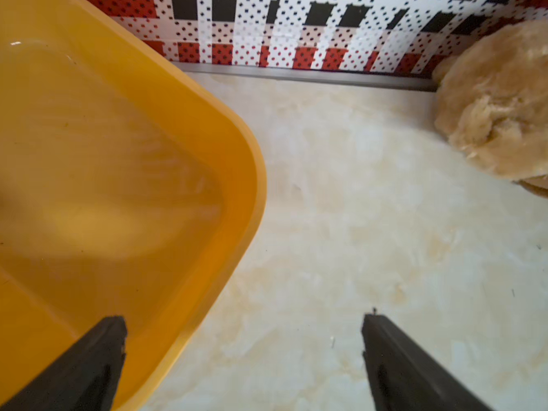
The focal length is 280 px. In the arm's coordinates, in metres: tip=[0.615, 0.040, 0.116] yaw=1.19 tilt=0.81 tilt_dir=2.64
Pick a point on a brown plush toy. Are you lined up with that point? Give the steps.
Brown plush toy: at (533, 94)
Where the gripper would land, going straight down: (224, 304)
Error right in the image ≈ 0.180 m
Error up in the image ≈ 0.113 m
Image right, in the arm's axes = (cos(yaw), sin(yaw)) = (cos(1.19), sin(1.19)) = (0.372, 0.928)
Image up, in the arm's axes = (-sin(yaw), cos(yaw)) = (-0.928, 0.372)
Move = error right · image right + error up · image up = 0.180 · (0.372, 0.928) + 0.113 · (-0.928, 0.372) = (-0.038, 0.209) m
Target = tip + move = (0.615, 0.040) + (-0.038, 0.209) = (0.577, 0.249) m
Distance to move = √((-0.038)² + 0.209²) = 0.212 m
Lined up (within 0.02 m)? 0.212 ≥ 0.02, so no
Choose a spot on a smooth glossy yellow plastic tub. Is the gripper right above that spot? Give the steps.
Smooth glossy yellow plastic tub: at (57, 181)
Where the gripper would land, going straight down: (224, 304)
Error right in the image ≈ -0.121 m
Error up in the image ≈ 0.077 m
Image right, in the arm's axes = (cos(yaw), sin(yaw)) = (cos(1.19), sin(1.19)) = (0.372, 0.928)
Image up, in the arm's axes = (-sin(yaw), cos(yaw)) = (-0.928, 0.372)
Move = error right · image right + error up · image up = -0.121 · (0.372, 0.928) + 0.077 · (-0.928, 0.372) = (-0.116, -0.084) m
Target = tip + move = (0.615, 0.040) + (-0.116, -0.084) = (0.499, -0.044) m
Distance to move = √((-0.116)² + (-0.084)²) = 0.143 m
Lined up (within 0.02 m)? 0.143 ≥ 0.02, so no
